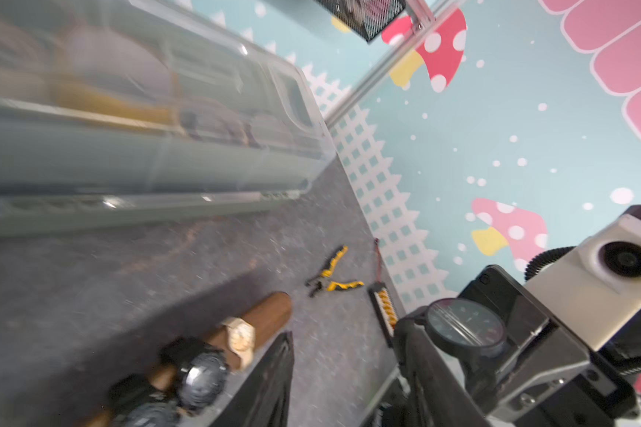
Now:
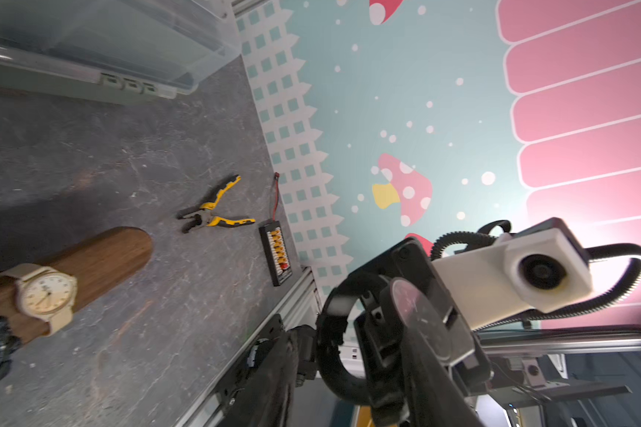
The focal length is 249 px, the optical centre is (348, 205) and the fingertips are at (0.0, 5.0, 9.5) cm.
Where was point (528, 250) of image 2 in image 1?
[598, 241]
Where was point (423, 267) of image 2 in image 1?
[507, 287]
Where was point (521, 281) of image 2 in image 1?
[608, 274]
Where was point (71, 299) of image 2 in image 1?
[252, 342]
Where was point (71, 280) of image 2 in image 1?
[251, 328]
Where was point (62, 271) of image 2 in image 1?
[247, 322]
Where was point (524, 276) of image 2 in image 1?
[610, 269]
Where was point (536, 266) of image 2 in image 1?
[618, 255]
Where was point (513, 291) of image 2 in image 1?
[607, 287]
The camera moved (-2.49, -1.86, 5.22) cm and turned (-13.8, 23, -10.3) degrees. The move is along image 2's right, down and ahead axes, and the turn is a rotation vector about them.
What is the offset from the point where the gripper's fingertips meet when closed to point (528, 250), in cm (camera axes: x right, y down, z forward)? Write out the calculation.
Same point in image 1: (598, 241)
Lens distortion: small
Without the rotation = (598, 241) rotated by (13.8, -23, 10.3) degrees = (444, 205)
Disparity in x = 444 - 528 = -84 px
Pixels from centre = 444 - 348 = 96 px
Depth = (focal length * move right - pixels from centre * move ahead) / disparity = (249 * (-2.49) - 96 * 5.22) / (-84) = (-620.01 - 501.12) / (-84) = -1121.13 / (-84) = 13.3 cm
Right of the camera = (x - centre x) * depth / focal length = (528 - 348) * 13.3 / 249 = 9.6 cm
Down from the camera = (y - centre y) * depth / focal length = (250 - 205) * 13.3 / 249 = 2.4 cm
Offset = (right, down, depth) - fingertips = (9.6, 2.4, 13.3) - (0.0, 5.0, 9.5) = (9.6, -2.6, 3.8) cm
Between the fingers? no
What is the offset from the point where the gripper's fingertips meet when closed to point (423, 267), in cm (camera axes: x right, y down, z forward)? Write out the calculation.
Same point in image 1: (507, 287)
Lens distortion: small
Without the rotation = (507, 287) rotated by (13.8, -23, 10.3) degrees = (377, 231)
Disparity in x = 377 - 423 = -46 px
Pixels from centre = 377 - 348 = 29 px
Depth = (focal length * move right - pixels from centre * move ahead) / disparity = (249 * (-2.49) - 29 * 5.22) / (-46) = (-620.01 - 151.38) / (-46) = -771.39 / (-46) = 16.8 cm
Right of the camera ~ 5.1 cm
Down from the camera ~ 4.0 cm
Offset = (right, down, depth) - fingertips = (5.1, 4.0, 16.8) - (0.0, 5.0, 9.5) = (5.1, -1.0, 7.3) cm
Between the fingers? no
